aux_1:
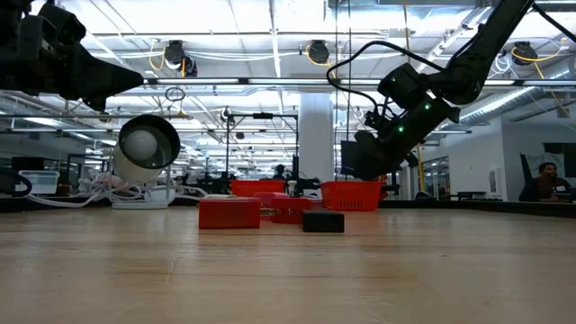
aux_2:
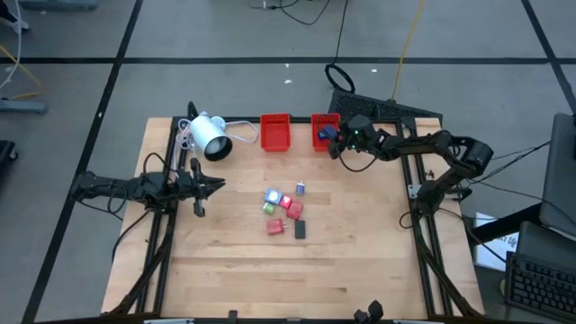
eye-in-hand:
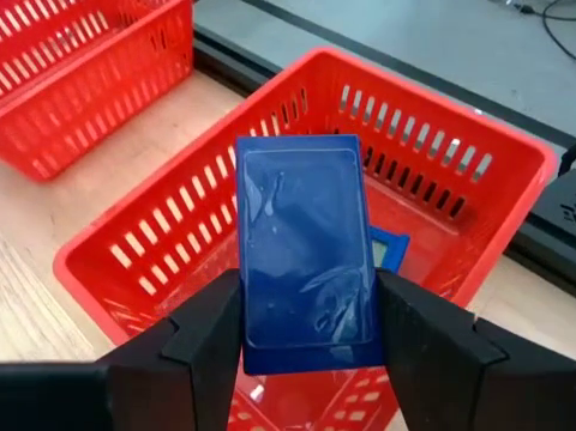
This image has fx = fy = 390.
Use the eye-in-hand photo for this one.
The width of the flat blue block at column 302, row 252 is 1.3 inches.
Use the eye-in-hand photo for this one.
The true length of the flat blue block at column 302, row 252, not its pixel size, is 2.3 inches.
